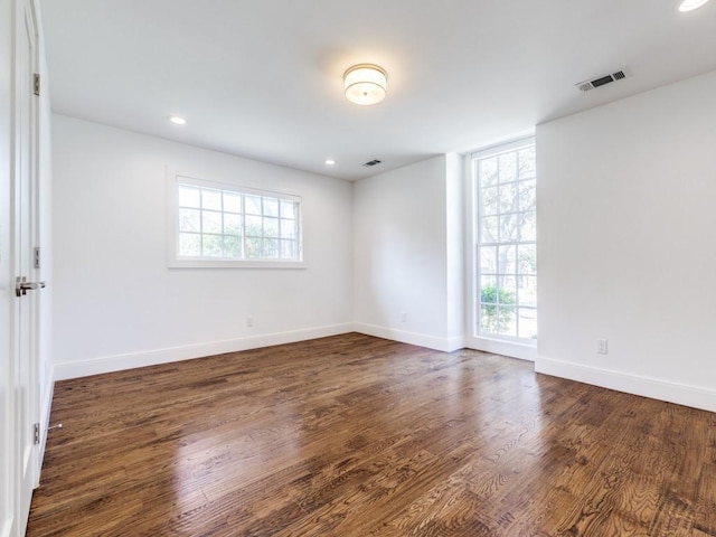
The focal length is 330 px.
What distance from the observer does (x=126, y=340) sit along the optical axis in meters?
3.49

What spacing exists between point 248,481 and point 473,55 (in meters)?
2.93

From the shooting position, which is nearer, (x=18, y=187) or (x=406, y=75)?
(x=18, y=187)

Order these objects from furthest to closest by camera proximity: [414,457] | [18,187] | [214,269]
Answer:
[214,269]
[414,457]
[18,187]

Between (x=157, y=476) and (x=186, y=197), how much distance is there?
3112 mm

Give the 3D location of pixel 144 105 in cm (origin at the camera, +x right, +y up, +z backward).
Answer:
(-191, 146, -299)

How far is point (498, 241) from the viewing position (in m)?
4.05

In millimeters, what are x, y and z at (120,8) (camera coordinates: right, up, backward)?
(-1344, 1470, -1890)

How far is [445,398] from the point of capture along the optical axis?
2725 mm

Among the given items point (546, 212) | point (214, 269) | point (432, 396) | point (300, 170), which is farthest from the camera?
point (300, 170)

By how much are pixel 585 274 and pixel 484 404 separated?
62.5 inches

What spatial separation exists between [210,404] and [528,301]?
3.36 metres

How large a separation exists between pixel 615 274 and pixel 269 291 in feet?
12.7

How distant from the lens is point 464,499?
5.06 ft

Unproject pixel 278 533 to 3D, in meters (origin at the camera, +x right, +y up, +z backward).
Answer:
(-0.32, -1.07, -1.35)

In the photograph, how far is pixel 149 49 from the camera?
88.0 inches

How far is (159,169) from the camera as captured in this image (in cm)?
373

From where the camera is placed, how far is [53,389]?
2.85m

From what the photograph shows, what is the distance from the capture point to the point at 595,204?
3.04 m

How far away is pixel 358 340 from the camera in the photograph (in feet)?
16.0

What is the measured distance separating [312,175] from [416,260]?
6.69ft

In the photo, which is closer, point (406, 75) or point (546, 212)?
point (406, 75)
